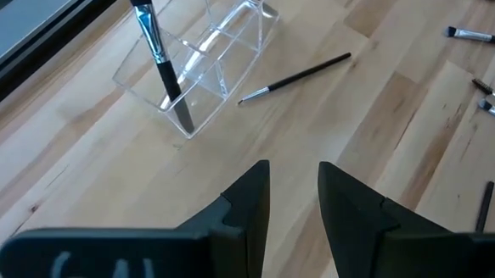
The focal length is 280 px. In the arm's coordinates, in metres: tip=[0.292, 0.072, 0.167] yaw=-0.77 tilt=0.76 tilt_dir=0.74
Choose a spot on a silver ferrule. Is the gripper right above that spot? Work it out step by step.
Silver ferrule: pixel (146, 16)
Where the gripper would land: (275, 217)
Offset right in the picture ≈ -0.105 m
Offset up in the picture ≈ 0.137 m
Picture right, in the arm's axes = (cos(yaw), sin(yaw)) = (cos(-0.77), sin(-0.77)) = (0.718, -0.696)
Picture up, in the arm's axes = (-sin(yaw), cos(yaw)) = (0.696, 0.718)
Move = offset right * picture right + offset up * picture up = -0.105 * (0.718, -0.696) + 0.137 * (0.696, 0.718) = (0.020, 0.171) m
Target = tip + move = (0.292, 0.072) + (0.020, 0.171) = (0.312, 0.243) m
Length of the move = sqrt(0.020^2 + 0.171^2) = 0.172 m
Lined up (within 0.02 m)? 0.172 >= 0.02, so no
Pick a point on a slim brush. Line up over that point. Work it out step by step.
Slim brush: pixel (486, 88)
Where the gripper would land: (275, 217)
Offset right in the picture ≈ 0.235 m
Offset up in the picture ≈ 0.136 m
Picture right, in the arm's axes = (cos(yaw), sin(yaw)) = (cos(-0.77), sin(-0.77)) = (0.718, -0.696)
Picture up, in the arm's axes = (-sin(yaw), cos(yaw)) = (0.696, 0.718)
Move = offset right * picture right + offset up * picture up = 0.235 * (0.718, -0.696) + 0.136 * (0.696, 0.718) = (0.263, -0.066) m
Target = tip + move = (0.292, 0.072) + (0.263, -0.066) = (0.555, 0.006) m
Length of the move = sqrt(0.263^2 + (-0.066)^2) = 0.271 m
Lined up to begin with (within 0.02 m)? 0.271 >= 0.02, so no
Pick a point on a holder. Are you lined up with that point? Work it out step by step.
Holder: pixel (217, 23)
Where the gripper would land: (275, 217)
Offset right in the picture ≈ -0.069 m
Offset up in the picture ≈ 0.216 m
Picture right, in the arm's axes = (cos(yaw), sin(yaw)) = (cos(-0.77), sin(-0.77)) = (0.718, -0.696)
Picture up, in the arm's axes = (-sin(yaw), cos(yaw)) = (0.696, 0.718)
Move = offset right * picture right + offset up * picture up = -0.069 * (0.718, -0.696) + 0.216 * (0.696, 0.718) = (0.101, 0.203) m
Target = tip + move = (0.292, 0.072) + (0.101, 0.203) = (0.393, 0.275) m
Length of the move = sqrt(0.101^2 + 0.203^2) = 0.227 m
Lined up (within 0.02 m)? 0.227 >= 0.02, so no
